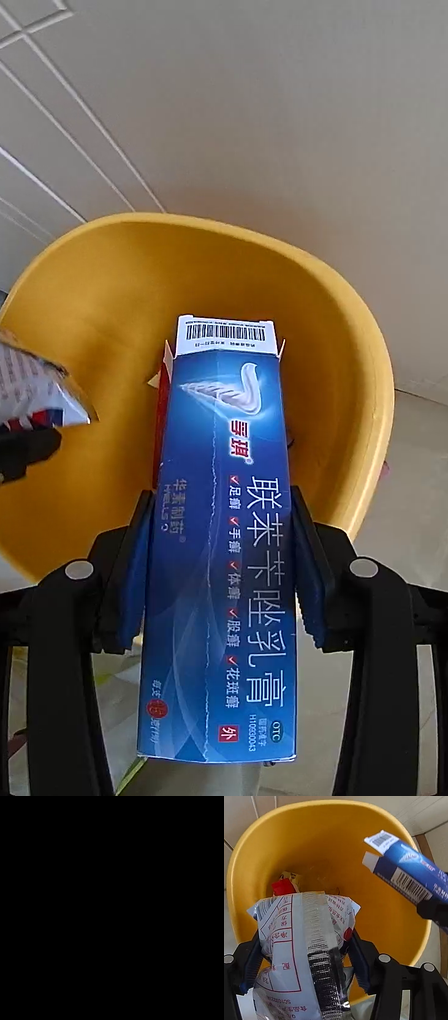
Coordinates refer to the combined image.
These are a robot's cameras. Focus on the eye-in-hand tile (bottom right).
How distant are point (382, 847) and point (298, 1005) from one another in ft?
0.43

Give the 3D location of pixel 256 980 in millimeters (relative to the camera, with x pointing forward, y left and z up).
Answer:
(77, 42, -43)

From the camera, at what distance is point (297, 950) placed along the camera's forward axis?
0.246 ft

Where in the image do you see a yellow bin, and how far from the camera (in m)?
(297,825), 0.157 m

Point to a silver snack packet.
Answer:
(299,950)

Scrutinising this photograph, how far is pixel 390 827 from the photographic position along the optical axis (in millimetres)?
174

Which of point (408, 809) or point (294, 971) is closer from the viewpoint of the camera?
point (294, 971)

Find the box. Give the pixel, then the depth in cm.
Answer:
(411, 874), 11.9 cm

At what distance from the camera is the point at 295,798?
0.15 m

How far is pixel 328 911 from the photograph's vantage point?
89 mm

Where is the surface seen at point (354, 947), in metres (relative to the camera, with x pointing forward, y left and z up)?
(0.097, -0.012, -0.024)

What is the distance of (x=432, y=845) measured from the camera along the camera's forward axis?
0.71 metres

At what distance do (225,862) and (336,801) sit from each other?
24.1 centimetres

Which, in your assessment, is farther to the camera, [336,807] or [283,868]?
[283,868]

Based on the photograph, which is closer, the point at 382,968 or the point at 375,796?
the point at 382,968

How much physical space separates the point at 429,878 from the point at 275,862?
0.22m

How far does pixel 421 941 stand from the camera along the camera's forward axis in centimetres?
17.9

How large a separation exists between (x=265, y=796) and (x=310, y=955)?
6.01 inches

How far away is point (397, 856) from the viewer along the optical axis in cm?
12.6

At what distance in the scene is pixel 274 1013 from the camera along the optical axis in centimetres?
6.8
